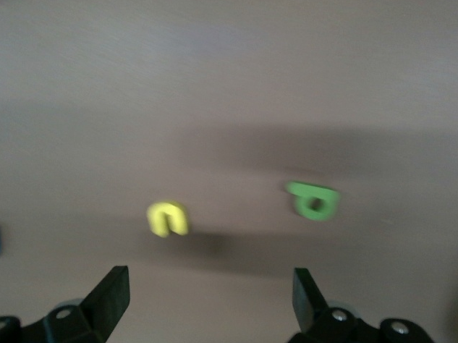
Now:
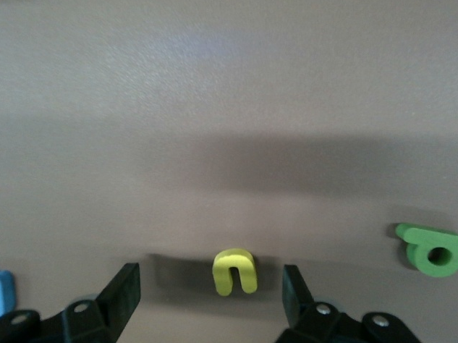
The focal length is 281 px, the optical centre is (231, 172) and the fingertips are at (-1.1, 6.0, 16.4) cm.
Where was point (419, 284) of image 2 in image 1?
[303, 227]
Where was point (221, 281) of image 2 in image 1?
[158, 224]
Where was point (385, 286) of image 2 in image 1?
[280, 229]
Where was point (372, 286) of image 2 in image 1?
[271, 229]
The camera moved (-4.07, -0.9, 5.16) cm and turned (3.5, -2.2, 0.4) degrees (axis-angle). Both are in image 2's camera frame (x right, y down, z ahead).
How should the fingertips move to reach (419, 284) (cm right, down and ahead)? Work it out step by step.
In image 1: (303, 227)
Lens distortion: small
Without the rotation = (303, 227) rotated by (-3.5, 2.2, -0.4) degrees = (316, 245)
Shift in x = 316 - 419 = -103 px
Pixels from centre = 316 - 231 = 85 px
Depth = (focal length * move right - pixels from centre * move ahead) / shift = (281 * (-4.07) - 85 * 5.16) / (-103) = (-1143.67 - 438.6) / (-103) = -1582.27 / (-103) = 15.4 cm
Right of the camera = (x - centre x) * depth / focal length = (419 - 231) * 15.4 / 281 = 10.3 cm
Down from the camera = (y - centre y) * depth / focal length = (284 - 172) * 15.4 / 281 = 6.1 cm
Offset = (right, down, depth) - fingertips = (10.3, 6.1, 15.4) - (-1.1, 6.0, 16.4) = (11.4, 0.1, -1.0) cm
Between the fingers? no
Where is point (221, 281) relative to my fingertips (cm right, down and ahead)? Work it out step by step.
In image 1: (158, 224)
Lens distortion: small
Without the rotation = (158, 224) rotated by (-3.5, 2.2, -0.4) degrees = (169, 242)
Shift in x = 169 - 221 = -52 px
Pixels from centre = 169 - 231 = -62 px
Depth = (focal length * move right - pixels from centre * move ahead) / shift = (281 * (-4.07) - (-62) * 5.16) / (-52) = (-1143.67 - (-319.92)) / (-52) = -823.75 / (-52) = 15.8 cm
Right of the camera = (x - centre x) * depth / focal length = (221 - 231) * 15.8 / 281 = -0.6 cm
Down from the camera = (y - centre y) * depth / focal length = (281 - 172) * 15.8 / 281 = 6.1 cm
Offset = (right, down, depth) - fingertips = (-0.6, 6.1, 15.8) - (-1.1, 6.0, 16.4) = (0.5, 0.1, -0.6) cm
Between the fingers? yes
